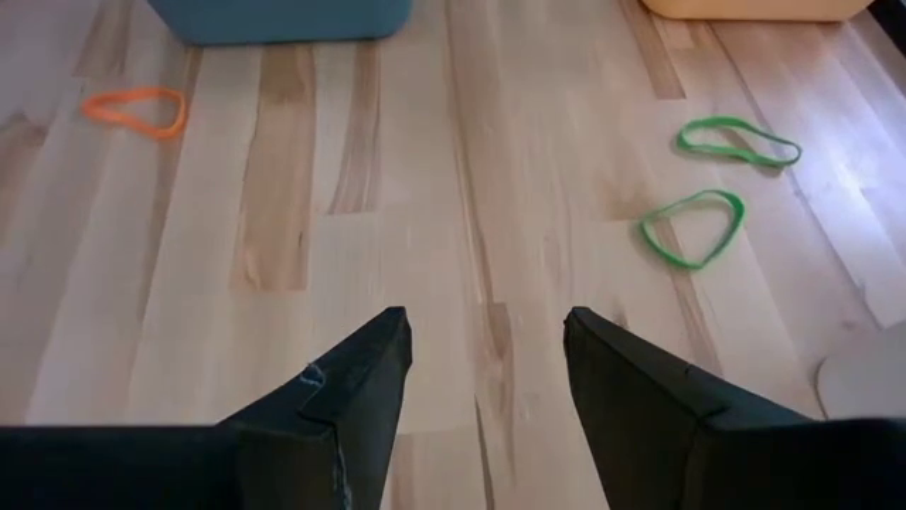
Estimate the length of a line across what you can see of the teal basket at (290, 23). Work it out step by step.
True span ≈ 16.7 cm
Opposite edges: (166, 22), (404, 22)
Apparent span = 404 - 166 = 238 px
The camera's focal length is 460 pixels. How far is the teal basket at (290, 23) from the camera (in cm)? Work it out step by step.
Distance = focal length · true span / apparent span = 460 · 16.7 / 238 = 32.3 cm
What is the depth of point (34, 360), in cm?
23.5
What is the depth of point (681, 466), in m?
0.064
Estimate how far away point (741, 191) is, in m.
0.292
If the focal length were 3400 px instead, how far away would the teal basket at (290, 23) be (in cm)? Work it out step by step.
Distance = focal length · true span / apparent span = 3400 · 16.7 / 238 = 238.6 cm
